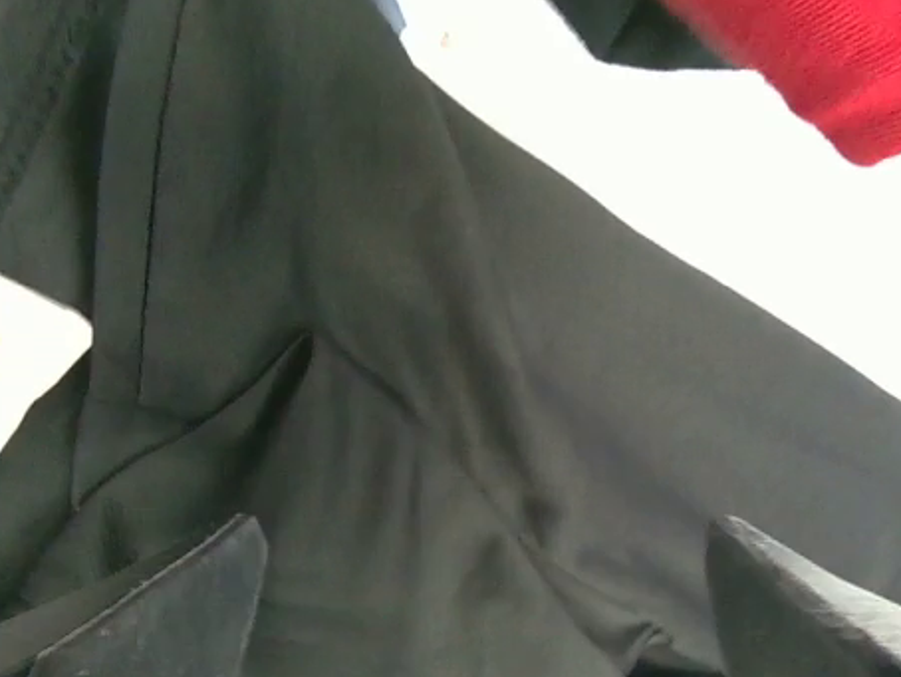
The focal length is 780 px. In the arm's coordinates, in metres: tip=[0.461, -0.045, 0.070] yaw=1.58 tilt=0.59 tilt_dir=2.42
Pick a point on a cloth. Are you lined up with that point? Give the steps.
Cloth: at (481, 411)
Where the gripper would land: (398, 418)
Error right in the picture ≈ 0.022 m
Error up in the picture ≈ -0.002 m
Picture right, in the arm's axes = (cos(yaw), sin(yaw)) = (cos(1.58), sin(1.58)) = (-0.009, 1.000)
Picture up, in the arm's axes = (-sin(yaw), cos(yaw)) = (-1.000, -0.009)
Move = error right × picture right + error up × picture up = 0.022 × (-0.009, 1.000) + (-0.002) × (-1.000, -0.009) = (0.002, 0.022) m
Target = tip + move = (0.461, -0.045) + (0.002, 0.022) = (0.463, -0.023) m
Length of the move = √(0.002² + 0.022²) = 0.022 m
Lined up (within 0.02 m)? 0.022 ≥ 0.02, so no
